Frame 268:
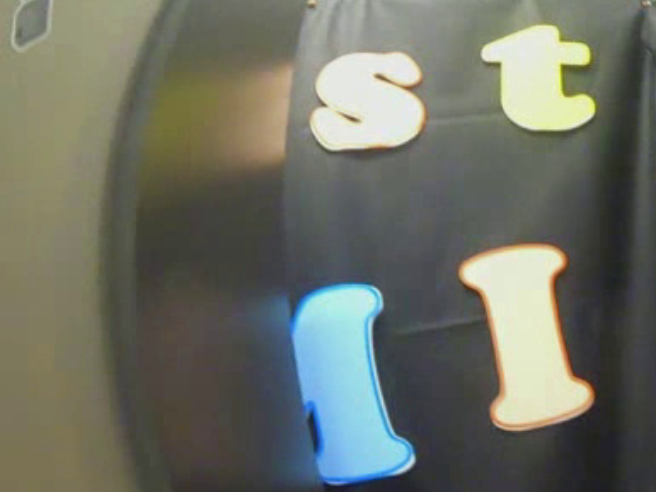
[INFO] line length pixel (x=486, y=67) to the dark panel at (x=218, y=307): 0.776m.
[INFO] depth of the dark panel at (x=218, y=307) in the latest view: 0.403m.
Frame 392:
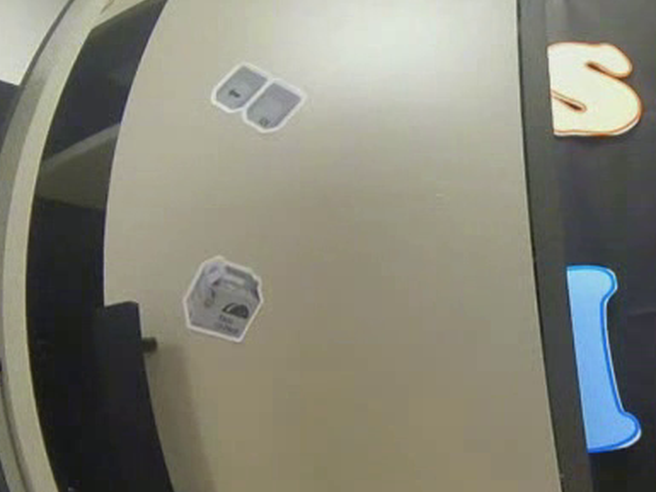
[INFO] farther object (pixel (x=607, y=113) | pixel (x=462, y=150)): Pixel (x=607, y=113).
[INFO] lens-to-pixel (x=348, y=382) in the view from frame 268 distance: 0.694m.
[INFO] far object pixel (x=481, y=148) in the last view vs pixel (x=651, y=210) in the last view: Pixel (x=651, y=210) in the last view.
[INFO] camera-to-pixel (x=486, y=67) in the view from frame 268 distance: 0.955m.
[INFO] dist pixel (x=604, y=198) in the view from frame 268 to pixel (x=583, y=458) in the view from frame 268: 0.498m.
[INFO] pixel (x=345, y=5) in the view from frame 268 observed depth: 1.044m.
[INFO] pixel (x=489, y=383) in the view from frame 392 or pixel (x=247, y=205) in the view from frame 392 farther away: Pixel (x=247, y=205) in the view from frame 392.
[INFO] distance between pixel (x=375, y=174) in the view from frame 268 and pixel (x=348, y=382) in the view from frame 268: 0.364m.
